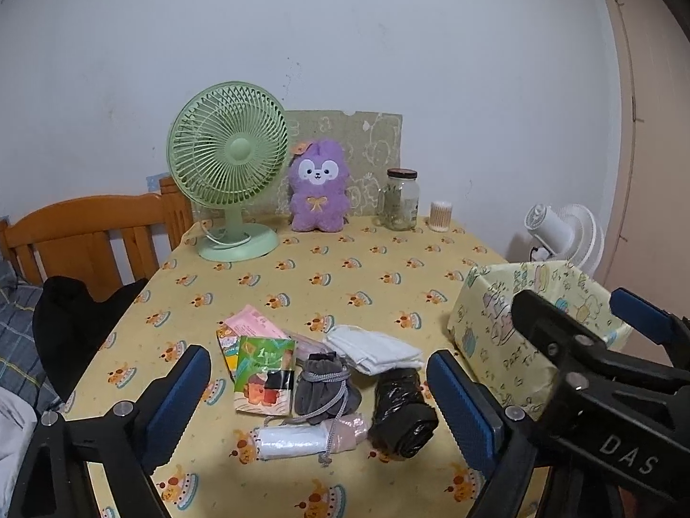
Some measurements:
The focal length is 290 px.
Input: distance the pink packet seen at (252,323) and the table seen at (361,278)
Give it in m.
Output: 0.220
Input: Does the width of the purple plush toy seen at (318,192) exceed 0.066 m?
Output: yes
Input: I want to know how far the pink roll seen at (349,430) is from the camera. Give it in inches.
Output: 8.4
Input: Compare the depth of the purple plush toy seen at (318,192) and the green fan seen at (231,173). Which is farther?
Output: purple plush toy
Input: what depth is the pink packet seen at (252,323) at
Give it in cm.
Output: 31.3
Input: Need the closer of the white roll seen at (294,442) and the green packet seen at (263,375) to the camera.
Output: white roll
